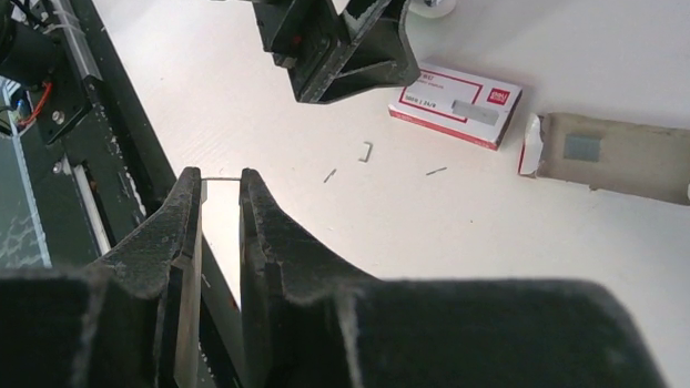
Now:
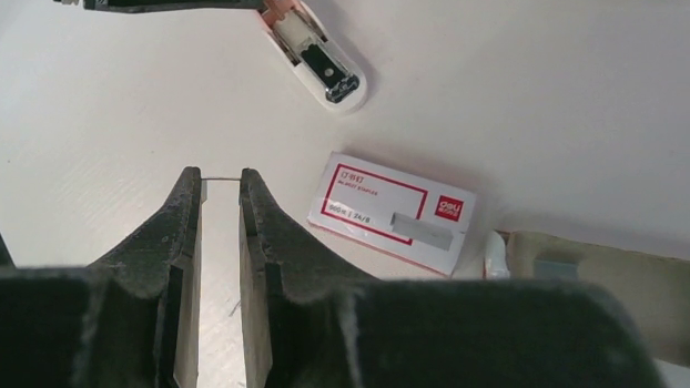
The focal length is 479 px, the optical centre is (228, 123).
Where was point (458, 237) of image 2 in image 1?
[503, 115]
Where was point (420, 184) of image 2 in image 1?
[477, 80]
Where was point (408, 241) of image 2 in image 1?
[464, 119]
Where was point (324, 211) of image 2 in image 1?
[401, 100]
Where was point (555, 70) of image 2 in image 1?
out of view
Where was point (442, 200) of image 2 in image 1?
[493, 91]
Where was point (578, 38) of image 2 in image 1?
out of view
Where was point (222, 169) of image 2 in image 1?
hidden
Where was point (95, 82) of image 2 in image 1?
[230, 20]
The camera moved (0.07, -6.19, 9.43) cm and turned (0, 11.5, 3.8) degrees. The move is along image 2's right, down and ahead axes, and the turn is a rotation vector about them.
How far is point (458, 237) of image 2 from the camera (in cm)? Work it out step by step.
In image 1: (503, 115)
Lens distortion: small
With the camera's turn undone = (503, 115) rotated by (0, -11.5, -3.8) degrees = (386, 102)
Shift in y = 102 - 237 = -135 px
Pixels from centre = 102 - 123 = -21 px
Depth = (focal length · move down - pixels from centre · move ahead) / shift = (479 · (-6.19) - (-21) · 9.43) / (-135) = (-2965.01 - (-198.03)) / (-135) = -2766.98 / (-135) = 20.5 cm
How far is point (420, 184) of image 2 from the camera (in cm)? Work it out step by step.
In image 1: (477, 80)
Lens distortion: small
With the camera's turn undone = (477, 80) rotated by (0, -11.5, -3.8) degrees = (362, 71)
Shift in y = 71 - 184 = -113 px
Pixels from centre = 71 - 123 = -52 px
Depth = (focal length · move down - pixels from centre · move ahead) / shift = (479 · (-6.19) - (-52) · 9.43) / (-113) = (-2965.01 - (-490.36)) / (-113) = -2474.65 / (-113) = 21.9 cm
